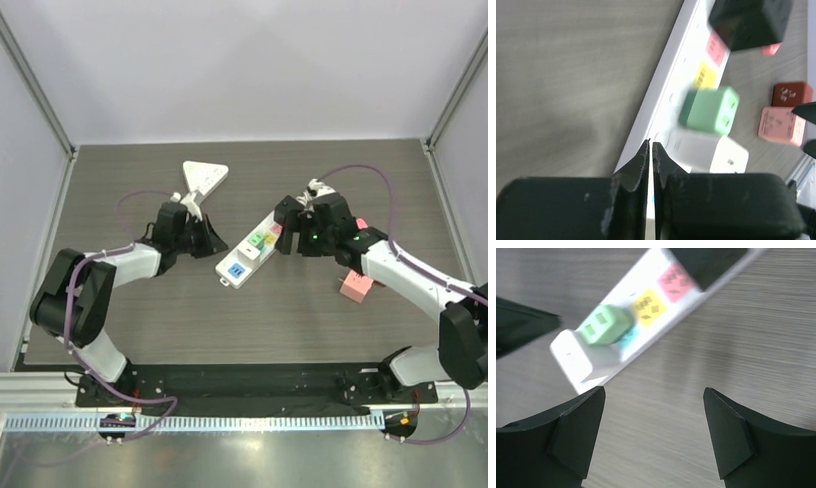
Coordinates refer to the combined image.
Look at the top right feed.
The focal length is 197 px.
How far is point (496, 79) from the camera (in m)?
0.131
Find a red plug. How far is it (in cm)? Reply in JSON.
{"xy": [792, 94], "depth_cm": 37.8}
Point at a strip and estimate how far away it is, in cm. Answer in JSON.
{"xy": [666, 95], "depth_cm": 18.6}
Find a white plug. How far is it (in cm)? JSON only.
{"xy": [711, 152], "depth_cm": 15.3}
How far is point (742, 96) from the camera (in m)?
0.336
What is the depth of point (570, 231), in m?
0.028
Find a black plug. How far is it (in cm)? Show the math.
Position in the image: (748, 22)
Endpoints: (711, 25), (786, 25)
Size in pixels = 786 − 711 = 75 px
Real size ≈ 7.8 cm
Distance = focal length × real size ÷ size in pixels = 197 × 7.8 ÷ 75 = 20.5 cm
